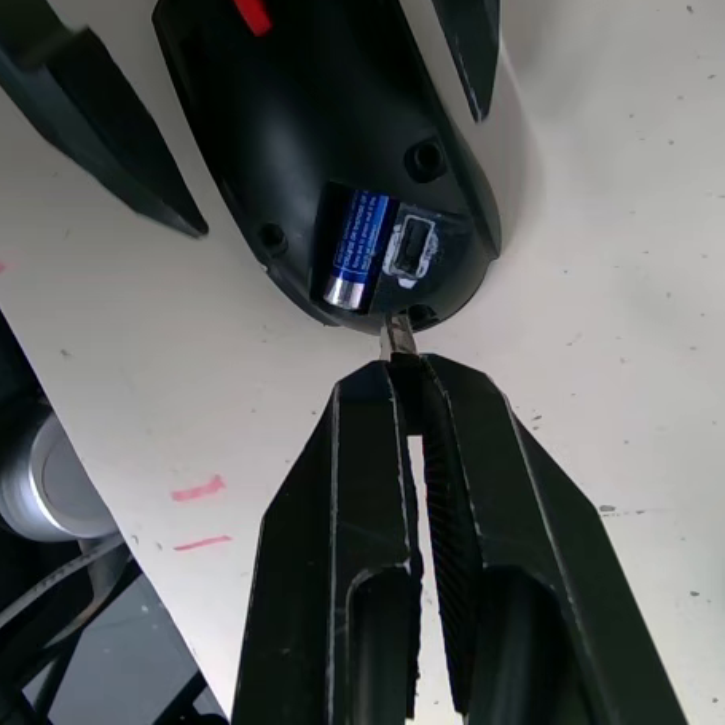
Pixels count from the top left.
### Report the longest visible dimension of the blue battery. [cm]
About 2.8 centimeters

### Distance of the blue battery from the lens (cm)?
About 14.7 centimeters

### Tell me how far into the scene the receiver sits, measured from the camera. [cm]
About 13.4 centimeters

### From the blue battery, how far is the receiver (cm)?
About 2.6 centimeters

